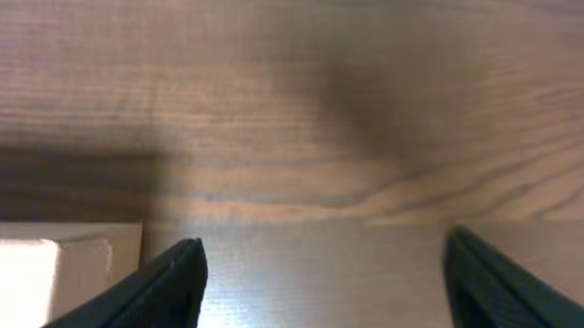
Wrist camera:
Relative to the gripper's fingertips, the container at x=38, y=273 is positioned 0.124 m left, 0.045 m down and 0.038 m forward.
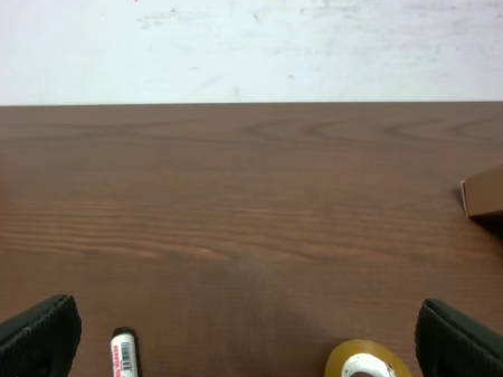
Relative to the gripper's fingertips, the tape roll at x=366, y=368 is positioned 0.077 m right, 0.130 m down and 0.084 m forward.
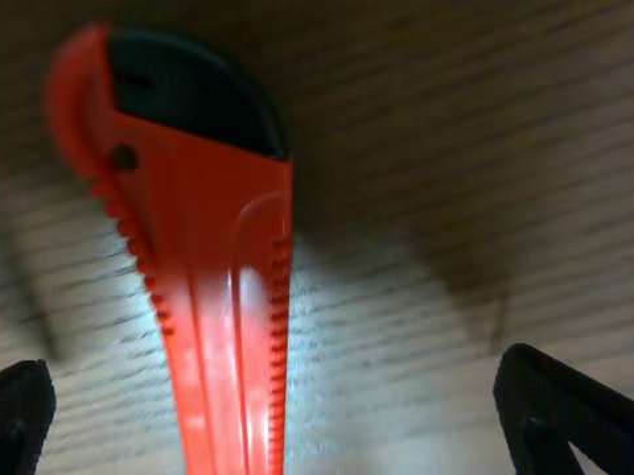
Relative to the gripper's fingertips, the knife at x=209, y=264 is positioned 0.009 m left, 0.034 m up and 0.003 m back.
